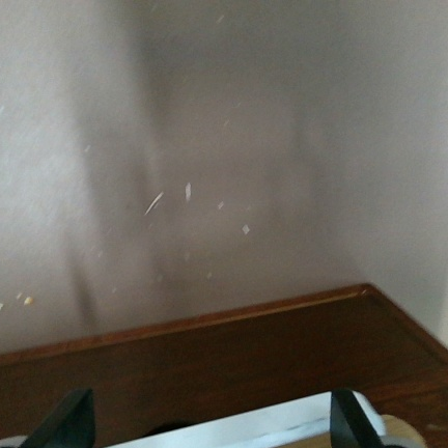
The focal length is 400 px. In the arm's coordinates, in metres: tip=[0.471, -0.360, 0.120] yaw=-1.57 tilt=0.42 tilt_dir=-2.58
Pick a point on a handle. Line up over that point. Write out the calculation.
Handle: at (254, 428)
Spot straight below the gripper: (175, 265)
Error right in the picture ~ 0.016 m
Error up in the picture ~ -0.007 m
Picture right, in the arm's axes = (cos(yaw), sin(yaw)) = (cos(-1.57), sin(-1.57)) = (0.001, -1.000)
Picture up, in the arm's axes = (-sin(yaw), cos(yaw)) = (1.000, 0.001)
Move = error right * picture right + error up * picture up = 0.016 * (0.001, -1.000) + (-0.007) * (1.000, 0.001) = (-0.007, -0.016) m
New position = tip + move = (0.471, -0.360) + (-0.007, -0.016) = (0.464, -0.376) m
Distance to move = sqrt((-0.007)**2 + (-0.016)**2) = 0.017 m
Already lined up (within 0.02 m)? 0.017 < 0.02, so yes
